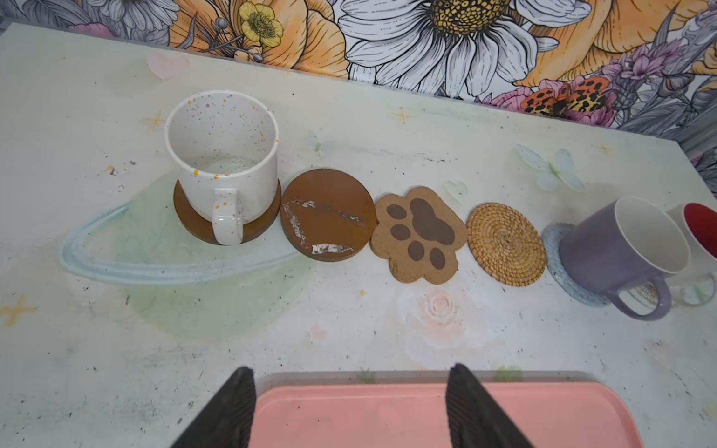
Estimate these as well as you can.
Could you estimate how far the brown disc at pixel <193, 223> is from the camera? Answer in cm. 31.1 centimetres
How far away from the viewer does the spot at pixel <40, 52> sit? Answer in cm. 37.1 centimetres
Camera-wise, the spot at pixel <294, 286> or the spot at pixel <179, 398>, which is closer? the spot at pixel <179, 398>
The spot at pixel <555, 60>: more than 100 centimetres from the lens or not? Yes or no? no
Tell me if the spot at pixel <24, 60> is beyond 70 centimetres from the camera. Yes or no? no
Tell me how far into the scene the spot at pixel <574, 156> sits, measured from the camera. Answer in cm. 52.8 centimetres
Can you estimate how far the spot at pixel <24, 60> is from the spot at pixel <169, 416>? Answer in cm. 42.6 centimetres
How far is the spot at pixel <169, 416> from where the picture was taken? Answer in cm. 25.2 centimetres
